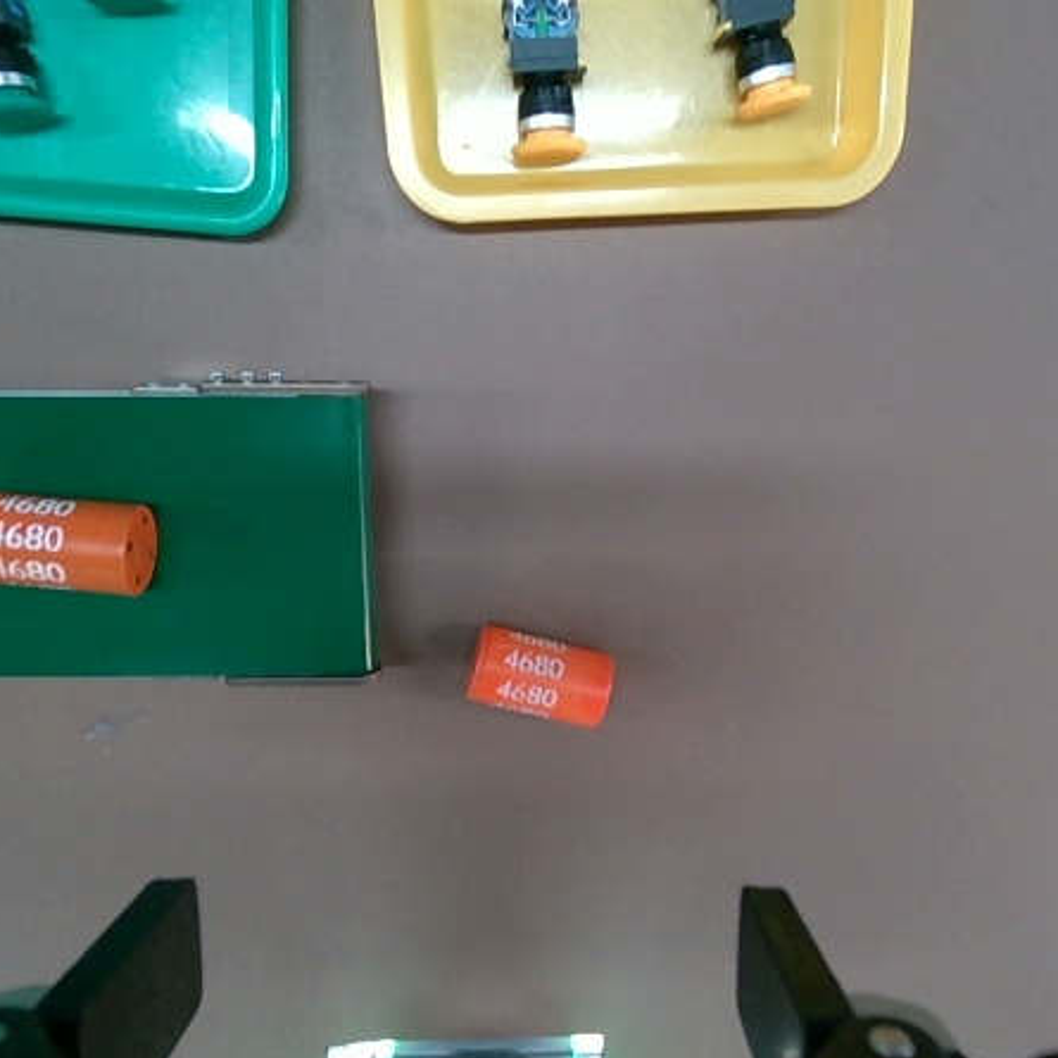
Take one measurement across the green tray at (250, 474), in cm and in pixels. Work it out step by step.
True size ≈ 14.7 cm
Opposite edges: (74, 393), (74, 674)
Size in pixels = 674 - 393 = 281 px
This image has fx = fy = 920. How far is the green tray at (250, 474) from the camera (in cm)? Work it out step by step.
Distance = focal length · true size / size in pixels = 920 · 14.7 / 281 = 48.1 cm
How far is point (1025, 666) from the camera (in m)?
0.593
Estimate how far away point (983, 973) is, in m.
0.665
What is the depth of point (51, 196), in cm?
46.7
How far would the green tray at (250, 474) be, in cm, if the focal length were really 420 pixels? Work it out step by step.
Distance = focal length · true size / size in pixels = 420 · 14.7 / 281 = 22.0 cm
